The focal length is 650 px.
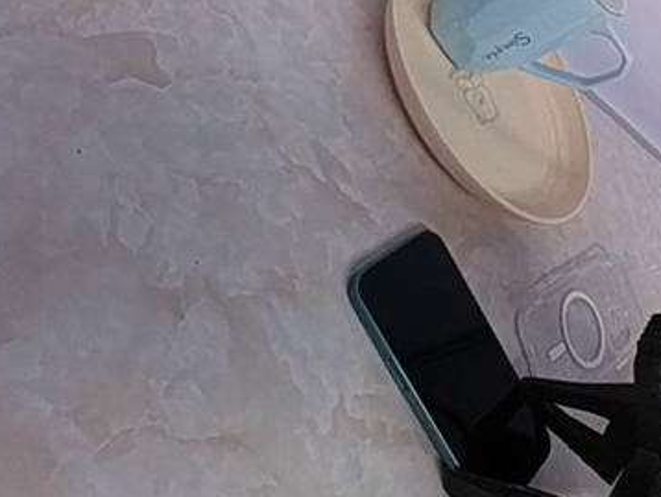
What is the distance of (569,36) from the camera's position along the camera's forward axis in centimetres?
35.8

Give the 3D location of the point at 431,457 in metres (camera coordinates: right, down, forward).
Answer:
(0.049, 0.102, 0.307)

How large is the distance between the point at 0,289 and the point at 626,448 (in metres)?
0.30

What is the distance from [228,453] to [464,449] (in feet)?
0.42

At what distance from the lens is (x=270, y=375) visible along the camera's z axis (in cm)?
26.7

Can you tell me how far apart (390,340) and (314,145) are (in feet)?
0.34

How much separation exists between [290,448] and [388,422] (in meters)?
0.06

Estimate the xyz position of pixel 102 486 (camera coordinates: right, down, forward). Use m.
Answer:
(-0.081, 0.083, 0.210)

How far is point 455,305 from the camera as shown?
1.110ft

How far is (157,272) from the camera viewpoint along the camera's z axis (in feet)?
0.82

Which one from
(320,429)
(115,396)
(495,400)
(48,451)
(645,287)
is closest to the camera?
(48,451)

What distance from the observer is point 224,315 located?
0.861 feet

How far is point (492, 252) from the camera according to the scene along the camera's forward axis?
1.263 ft

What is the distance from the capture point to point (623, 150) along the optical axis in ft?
1.86

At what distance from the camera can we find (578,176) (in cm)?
44.1

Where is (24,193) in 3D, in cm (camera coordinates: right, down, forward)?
(-11.3, -2.1, 22.4)

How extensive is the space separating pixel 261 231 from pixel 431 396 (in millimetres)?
114

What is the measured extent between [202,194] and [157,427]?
0.10 meters

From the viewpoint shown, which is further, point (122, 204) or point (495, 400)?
point (495, 400)

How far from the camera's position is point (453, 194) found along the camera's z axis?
378mm

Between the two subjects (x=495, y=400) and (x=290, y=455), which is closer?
(x=290, y=455)

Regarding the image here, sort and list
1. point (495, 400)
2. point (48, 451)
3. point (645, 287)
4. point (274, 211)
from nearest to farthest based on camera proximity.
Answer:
point (48, 451)
point (274, 211)
point (495, 400)
point (645, 287)
